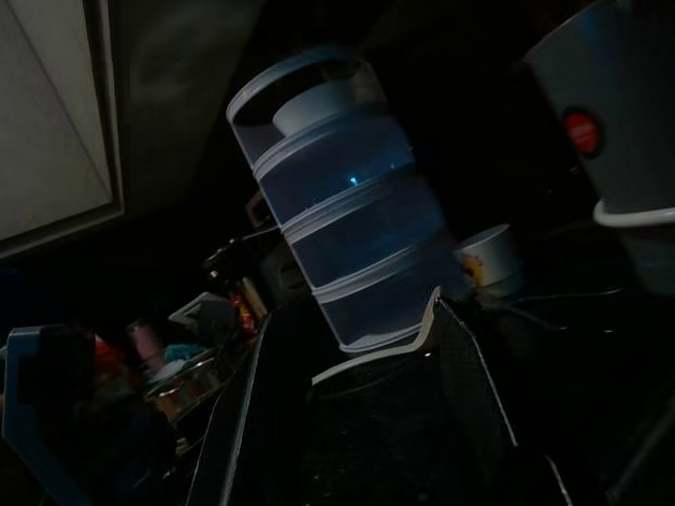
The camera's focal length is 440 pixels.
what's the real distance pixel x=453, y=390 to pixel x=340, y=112 In the real scene, pixel x=453, y=390 and pixel x=340, y=112 are separated by 557 mm, point to point.
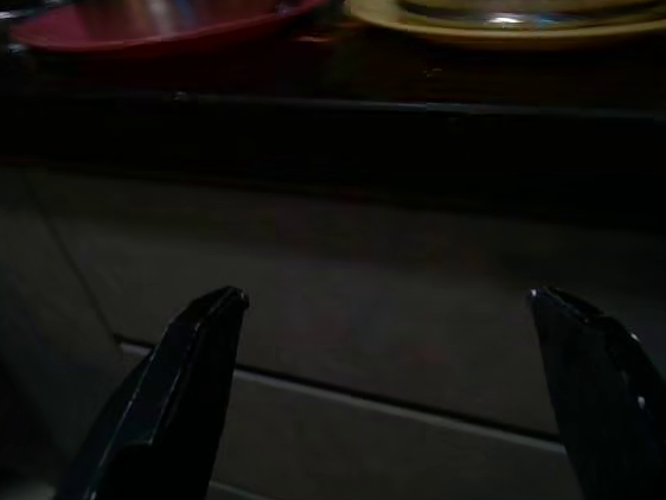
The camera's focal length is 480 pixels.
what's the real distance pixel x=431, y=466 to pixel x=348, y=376 In the real scene, pixel x=431, y=466 and pixel x=348, y=376 are separated by 124 mm, point to point.
